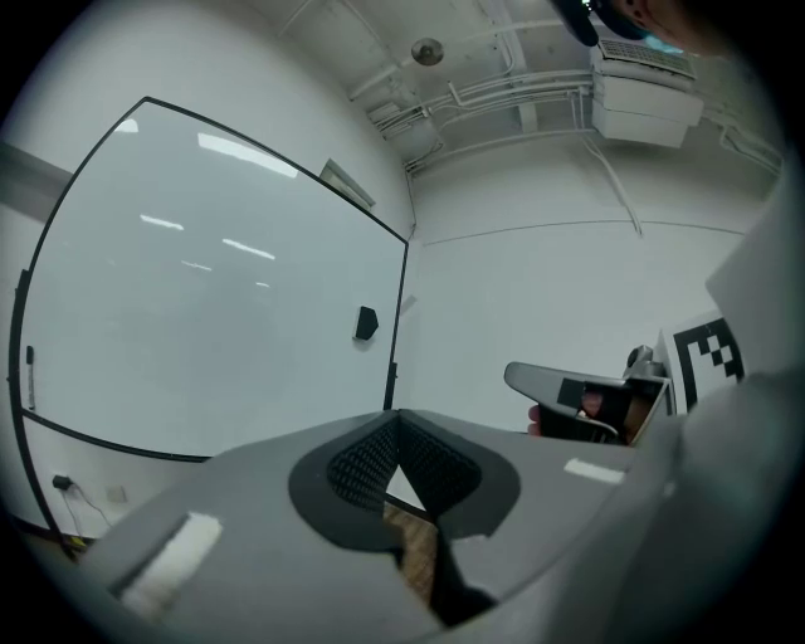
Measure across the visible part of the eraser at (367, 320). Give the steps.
Real size ≈ 10.9 cm
Opposite edges: (364, 340), (370, 309)
Size in pixels = √((370 − 364)² + (340 − 309)²) = 32 px
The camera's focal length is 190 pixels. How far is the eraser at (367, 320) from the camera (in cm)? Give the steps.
Depth = focal length × real size ÷ size in pixels = 190 × 10.9 ÷ 32 = 64.7 cm
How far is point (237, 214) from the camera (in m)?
0.366
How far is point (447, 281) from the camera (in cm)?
138.4
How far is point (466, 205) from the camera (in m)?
1.440
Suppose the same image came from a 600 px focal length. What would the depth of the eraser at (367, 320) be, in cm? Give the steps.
Depth = focal length × real size ÷ size in pixels = 600 × 10.9 ÷ 32 = 204.4 cm
